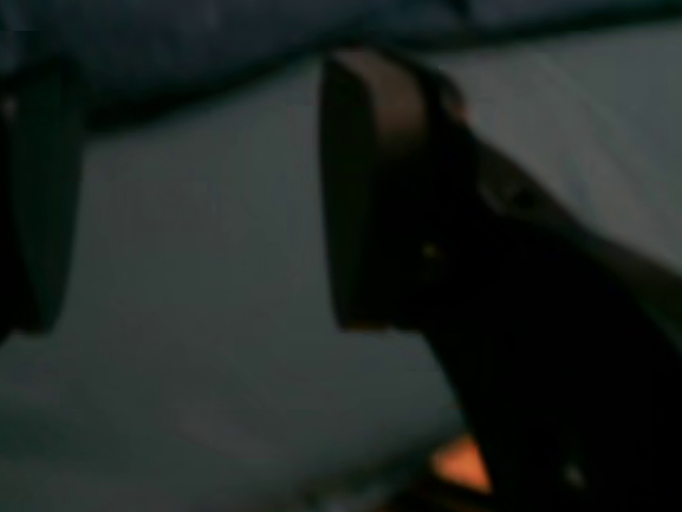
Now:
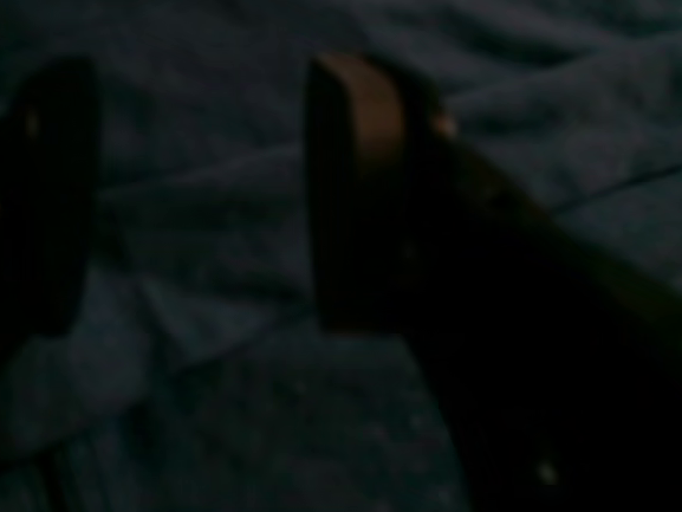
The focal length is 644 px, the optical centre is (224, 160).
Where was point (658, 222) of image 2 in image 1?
hidden
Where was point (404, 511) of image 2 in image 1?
[284, 448]
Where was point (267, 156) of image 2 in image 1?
[176, 143]
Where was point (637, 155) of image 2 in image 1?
hidden
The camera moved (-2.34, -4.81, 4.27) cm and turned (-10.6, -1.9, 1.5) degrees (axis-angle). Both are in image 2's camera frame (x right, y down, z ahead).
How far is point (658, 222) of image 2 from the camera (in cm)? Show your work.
Match in image 1: hidden, so can't triangulate
Depth ~ 21.4 cm
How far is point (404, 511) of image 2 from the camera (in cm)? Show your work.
Match in image 1: (284, 448)
Lens distortion: small
Without the rotation = (284, 448) rotated by (10.6, 1.9, -1.5) degrees = (307, 314)
Parallax in y = 314 - 511 = -197 px
Pixels from centre = 314 - 160 = 154 px
Depth = (focal length * move down - pixels from centre * move ahead) / parallax = (644 * (-4.81) - 154 * 4.27) / (-197) = (-3097.64 - 657.58) / (-197) = -3755.22 / (-197) = 19.1 cm
